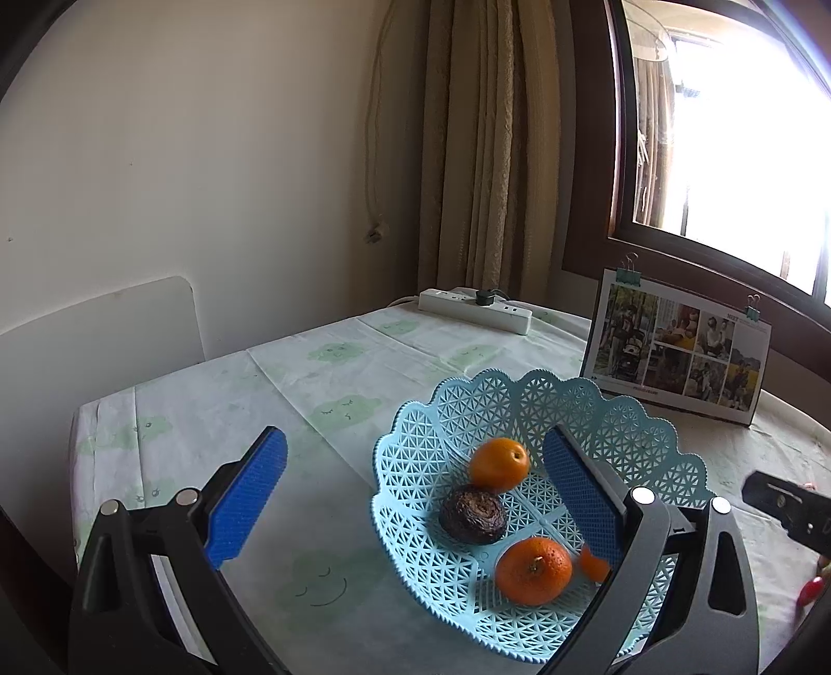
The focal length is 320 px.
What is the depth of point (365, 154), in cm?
69.5
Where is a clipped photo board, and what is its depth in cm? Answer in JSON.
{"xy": [675, 353], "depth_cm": 28.7}
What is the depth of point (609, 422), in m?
0.216
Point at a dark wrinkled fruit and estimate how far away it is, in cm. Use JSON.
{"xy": [473, 514], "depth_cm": 15.6}
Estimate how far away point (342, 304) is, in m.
0.802
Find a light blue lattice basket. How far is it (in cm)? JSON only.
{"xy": [644, 431], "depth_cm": 19.1}
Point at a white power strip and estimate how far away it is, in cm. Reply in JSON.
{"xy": [476, 310], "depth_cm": 49.4}
